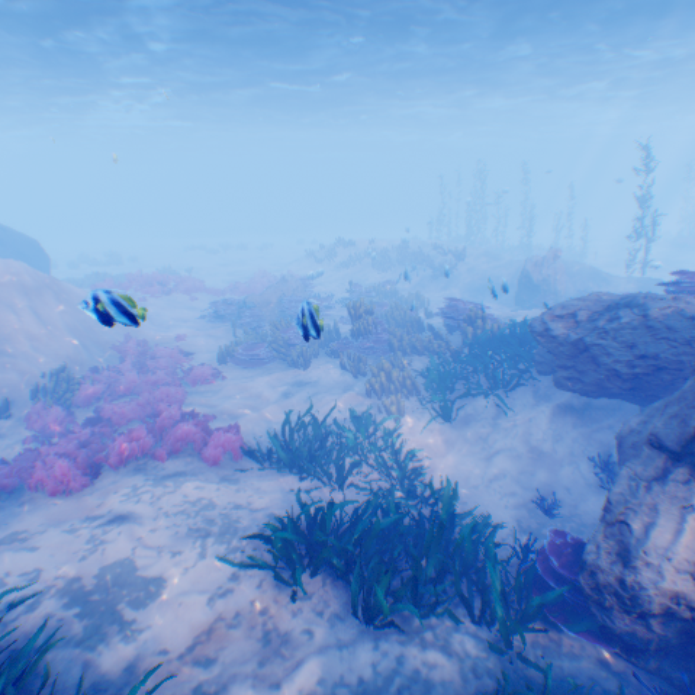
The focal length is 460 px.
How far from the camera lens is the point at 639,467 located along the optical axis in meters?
6.41

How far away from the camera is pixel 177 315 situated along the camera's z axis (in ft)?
71.7

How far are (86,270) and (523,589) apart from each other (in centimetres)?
4009

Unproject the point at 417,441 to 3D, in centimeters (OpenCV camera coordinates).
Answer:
(167, 228, 1128)

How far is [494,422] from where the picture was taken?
1121cm

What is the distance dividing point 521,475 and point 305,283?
16.5m

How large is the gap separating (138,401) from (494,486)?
31.1 ft

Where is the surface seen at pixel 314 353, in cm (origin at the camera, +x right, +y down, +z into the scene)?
(-126, 22, 1718)

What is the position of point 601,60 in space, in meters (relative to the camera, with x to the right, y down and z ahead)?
(15.09, -17.11, 27.86)

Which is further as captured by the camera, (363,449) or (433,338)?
(433,338)

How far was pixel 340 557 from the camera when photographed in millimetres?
6932

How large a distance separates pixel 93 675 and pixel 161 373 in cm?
1063

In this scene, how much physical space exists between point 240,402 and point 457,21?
1925 cm

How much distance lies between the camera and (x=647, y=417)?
770cm

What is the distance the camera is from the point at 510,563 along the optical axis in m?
8.01

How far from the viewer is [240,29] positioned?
817 inches

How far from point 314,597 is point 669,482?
5.01 m

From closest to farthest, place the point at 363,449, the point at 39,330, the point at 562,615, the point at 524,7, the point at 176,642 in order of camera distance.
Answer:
the point at 176,642 → the point at 562,615 → the point at 363,449 → the point at 39,330 → the point at 524,7

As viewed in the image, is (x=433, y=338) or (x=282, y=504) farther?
(x=433, y=338)

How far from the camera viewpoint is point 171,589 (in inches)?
259

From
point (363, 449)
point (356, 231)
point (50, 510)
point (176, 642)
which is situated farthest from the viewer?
point (356, 231)

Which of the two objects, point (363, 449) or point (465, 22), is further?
point (465, 22)

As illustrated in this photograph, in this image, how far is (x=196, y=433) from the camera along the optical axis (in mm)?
10642
